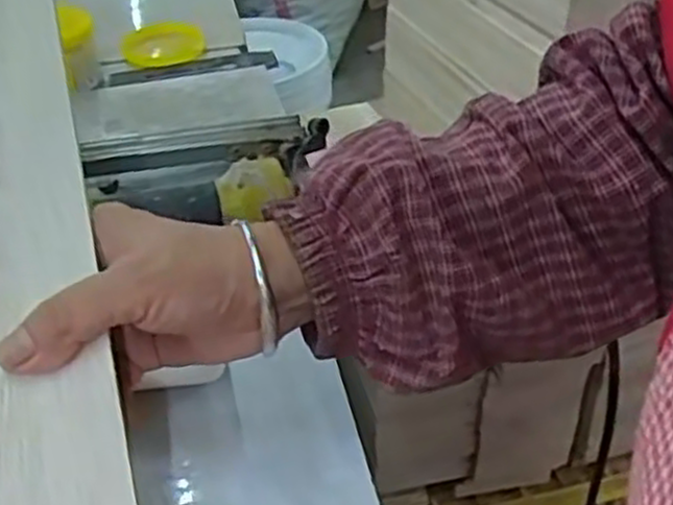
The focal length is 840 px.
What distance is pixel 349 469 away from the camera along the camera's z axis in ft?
1.352

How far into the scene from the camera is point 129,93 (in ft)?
2.410

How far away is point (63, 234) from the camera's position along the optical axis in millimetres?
327

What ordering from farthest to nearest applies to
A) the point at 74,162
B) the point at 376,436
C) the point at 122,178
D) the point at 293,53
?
the point at 293,53 > the point at 376,436 > the point at 122,178 > the point at 74,162

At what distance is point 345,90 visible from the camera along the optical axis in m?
2.099

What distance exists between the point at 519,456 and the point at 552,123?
1.810 feet

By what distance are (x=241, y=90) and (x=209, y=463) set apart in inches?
15.45

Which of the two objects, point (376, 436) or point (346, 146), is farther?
point (376, 436)

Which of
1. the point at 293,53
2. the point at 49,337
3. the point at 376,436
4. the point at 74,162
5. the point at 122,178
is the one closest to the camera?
the point at 49,337

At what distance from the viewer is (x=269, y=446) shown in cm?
42.8

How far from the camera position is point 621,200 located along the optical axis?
0.328 meters

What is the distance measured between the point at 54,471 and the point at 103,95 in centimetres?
47.8

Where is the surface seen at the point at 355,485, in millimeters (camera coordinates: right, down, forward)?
(9, 113, 403)

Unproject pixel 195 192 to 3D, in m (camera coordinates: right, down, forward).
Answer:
(-0.088, -0.038, 0.524)

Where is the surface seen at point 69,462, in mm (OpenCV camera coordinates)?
(-101, 79, 311)

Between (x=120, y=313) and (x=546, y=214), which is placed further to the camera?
(x=546, y=214)

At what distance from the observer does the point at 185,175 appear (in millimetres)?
614

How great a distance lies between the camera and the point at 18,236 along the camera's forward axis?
32.7cm

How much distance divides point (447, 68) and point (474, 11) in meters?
0.094

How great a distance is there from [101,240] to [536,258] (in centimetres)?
17.7

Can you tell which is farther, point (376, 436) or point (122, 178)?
point (376, 436)

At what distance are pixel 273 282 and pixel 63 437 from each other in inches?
3.94

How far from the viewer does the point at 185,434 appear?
43.5cm
